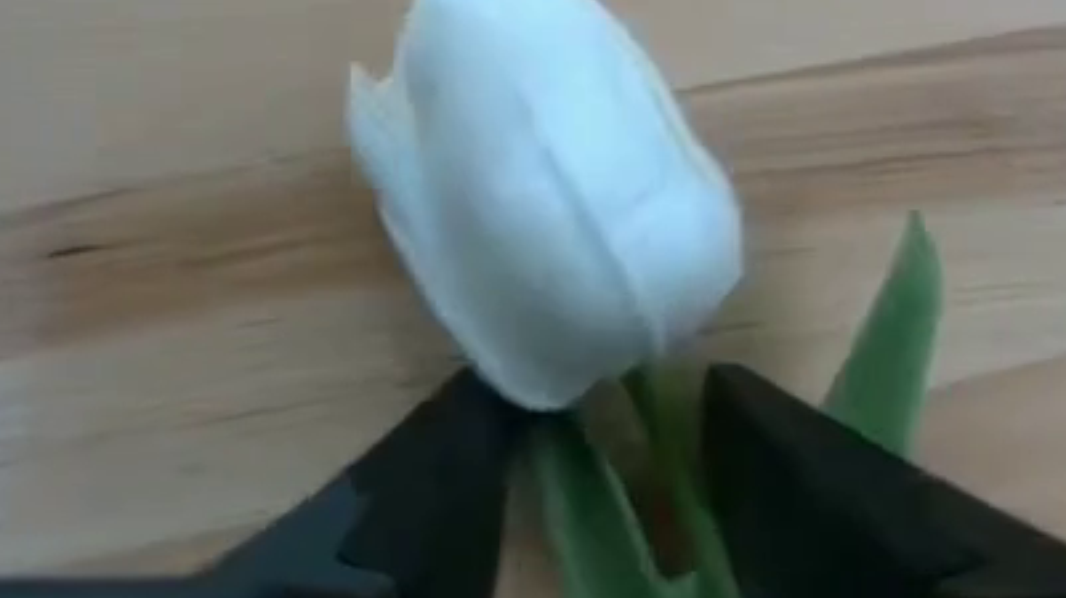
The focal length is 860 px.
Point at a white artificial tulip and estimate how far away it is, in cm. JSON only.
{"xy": [559, 211], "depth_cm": 8.4}
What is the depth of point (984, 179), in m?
0.112
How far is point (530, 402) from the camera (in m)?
0.094
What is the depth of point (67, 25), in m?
0.095
